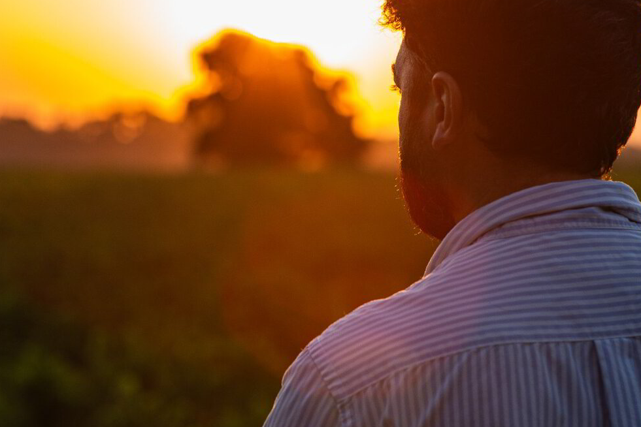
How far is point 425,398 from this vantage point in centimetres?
118

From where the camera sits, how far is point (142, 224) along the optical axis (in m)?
16.2

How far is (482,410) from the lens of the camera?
117 cm

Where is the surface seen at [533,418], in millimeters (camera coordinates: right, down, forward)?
(278, 267, 1169)

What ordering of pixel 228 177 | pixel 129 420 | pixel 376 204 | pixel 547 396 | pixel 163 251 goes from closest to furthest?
pixel 547 396 → pixel 129 420 → pixel 163 251 → pixel 376 204 → pixel 228 177

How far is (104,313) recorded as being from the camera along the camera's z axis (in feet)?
39.6

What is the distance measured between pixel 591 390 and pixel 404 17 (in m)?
0.63

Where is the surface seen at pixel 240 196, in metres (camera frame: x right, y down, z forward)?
(-1.68, -0.35, 18.56)

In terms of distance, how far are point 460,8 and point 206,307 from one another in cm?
1137

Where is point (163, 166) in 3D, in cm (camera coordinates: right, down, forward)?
(-466, -139, 2628)

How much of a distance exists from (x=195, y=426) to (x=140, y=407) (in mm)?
600

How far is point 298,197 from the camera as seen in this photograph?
725 inches

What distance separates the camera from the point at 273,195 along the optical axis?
18.6 metres

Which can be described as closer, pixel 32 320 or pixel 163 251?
pixel 32 320

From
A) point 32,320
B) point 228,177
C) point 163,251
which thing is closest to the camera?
point 32,320

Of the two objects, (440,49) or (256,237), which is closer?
(440,49)

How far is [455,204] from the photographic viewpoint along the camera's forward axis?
138 centimetres

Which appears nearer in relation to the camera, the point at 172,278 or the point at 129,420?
the point at 129,420

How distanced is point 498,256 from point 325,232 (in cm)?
1439

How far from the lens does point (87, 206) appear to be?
17574mm

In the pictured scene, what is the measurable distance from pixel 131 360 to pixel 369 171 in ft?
50.9

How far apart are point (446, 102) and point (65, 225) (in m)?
15.2

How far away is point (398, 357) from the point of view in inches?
47.2
